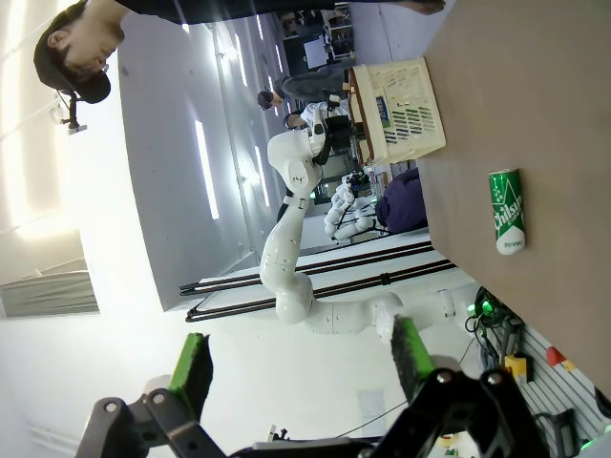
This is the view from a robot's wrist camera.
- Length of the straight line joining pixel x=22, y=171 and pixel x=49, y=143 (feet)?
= 1.6
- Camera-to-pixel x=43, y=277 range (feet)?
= 10.3
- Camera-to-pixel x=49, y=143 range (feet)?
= 9.7
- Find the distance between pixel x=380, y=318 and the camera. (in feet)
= 3.4
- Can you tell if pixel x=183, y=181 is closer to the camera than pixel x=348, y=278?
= No.
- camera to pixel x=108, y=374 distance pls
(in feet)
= 7.8
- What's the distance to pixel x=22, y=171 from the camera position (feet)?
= 9.6
